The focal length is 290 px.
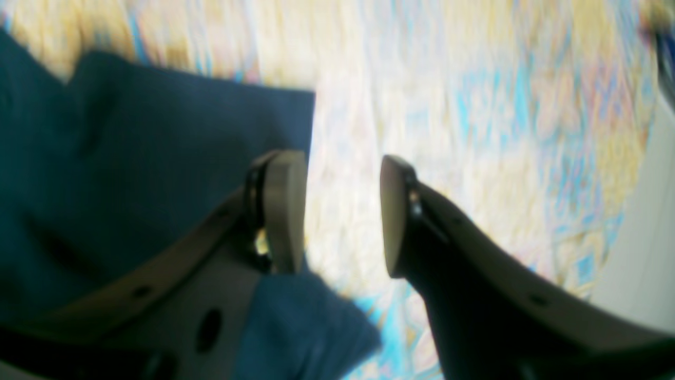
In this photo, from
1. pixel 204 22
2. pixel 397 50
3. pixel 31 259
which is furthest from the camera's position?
pixel 397 50

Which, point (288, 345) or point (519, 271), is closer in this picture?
point (519, 271)

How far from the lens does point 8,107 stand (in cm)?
17.5

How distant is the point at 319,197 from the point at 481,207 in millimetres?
157

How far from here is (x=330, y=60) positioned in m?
0.239

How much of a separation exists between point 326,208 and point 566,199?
0.860ft

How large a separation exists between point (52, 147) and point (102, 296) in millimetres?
189

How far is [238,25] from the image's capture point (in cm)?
22.0

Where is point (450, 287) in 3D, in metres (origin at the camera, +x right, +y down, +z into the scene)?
(0.029, 0.025, 0.074)

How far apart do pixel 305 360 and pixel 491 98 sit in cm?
28.8

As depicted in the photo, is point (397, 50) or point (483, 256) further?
point (397, 50)

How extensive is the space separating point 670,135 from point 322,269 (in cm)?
47.9

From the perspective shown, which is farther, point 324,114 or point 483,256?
point 324,114

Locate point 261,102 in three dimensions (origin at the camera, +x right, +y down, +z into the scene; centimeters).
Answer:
(-5.8, -6.7, 22.0)

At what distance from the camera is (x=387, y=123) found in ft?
0.823

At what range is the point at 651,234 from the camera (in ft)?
1.119

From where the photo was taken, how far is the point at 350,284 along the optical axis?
0.764 ft

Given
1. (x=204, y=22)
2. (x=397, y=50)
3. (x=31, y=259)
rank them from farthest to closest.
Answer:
(x=397, y=50)
(x=204, y=22)
(x=31, y=259)

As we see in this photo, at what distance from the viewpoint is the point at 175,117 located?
20.1 cm

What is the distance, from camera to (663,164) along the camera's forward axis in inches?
13.98

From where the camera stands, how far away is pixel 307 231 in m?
0.226

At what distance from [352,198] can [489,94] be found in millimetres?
177

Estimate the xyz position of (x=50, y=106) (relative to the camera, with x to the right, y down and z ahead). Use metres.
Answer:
(-0.183, -0.054, 0.182)
